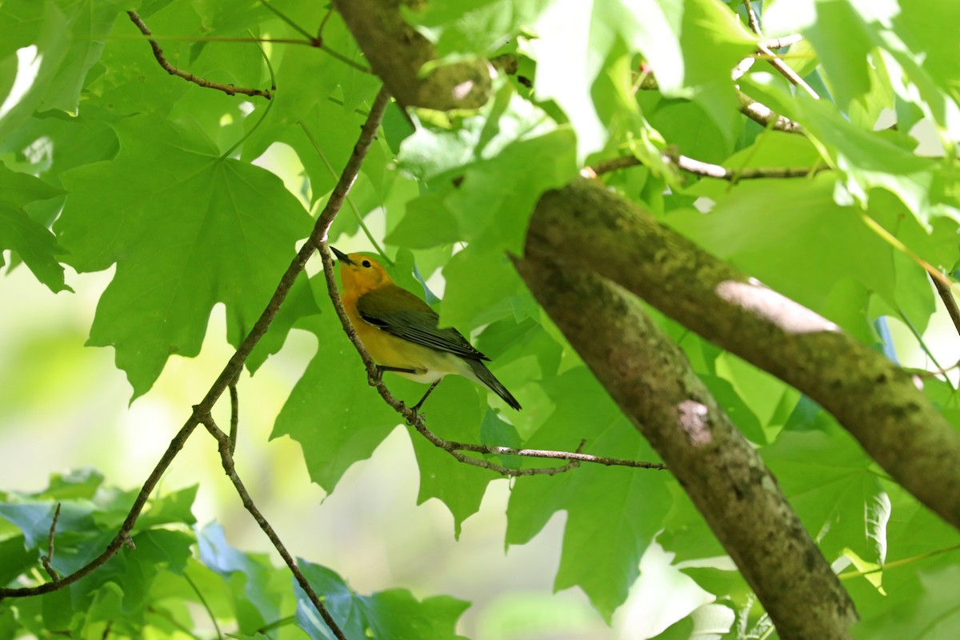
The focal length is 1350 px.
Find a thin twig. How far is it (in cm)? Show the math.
Pixel: (409, 410)
Endpoints: (317, 221), (518, 474)
Span in the image = sqrt((518 - 317)^2 + (474 - 221)^2) = 323 px
Actual span: about 14.8 cm
Distance from the camera = focal length * actual span / span in the image = 1350 * 14.8 / 323 = 61.9 cm
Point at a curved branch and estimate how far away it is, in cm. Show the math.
Pixel: (186, 73)
Endpoints: (126, 14), (269, 98)
Span in the image = sqrt((269 - 126)^2 + (98 - 14)^2) = 166 px
Actual span: about 7.5 cm
Distance from the camera = focal length * actual span / span in the image = 1350 * 7.5 / 166 = 61.0 cm
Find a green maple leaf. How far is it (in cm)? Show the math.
Pixel: (176, 241)
Endpoints: (143, 393), (197, 131)
Span in the image = sqrt((197 - 143)^2 + (393 - 131)^2) = 268 px
Actual span: about 12.9 cm
Distance from the camera = focal length * actual span / span in the image = 1350 * 12.9 / 268 = 65.0 cm
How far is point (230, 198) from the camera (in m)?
0.659
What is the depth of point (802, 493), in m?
0.585
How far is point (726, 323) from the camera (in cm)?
43.2
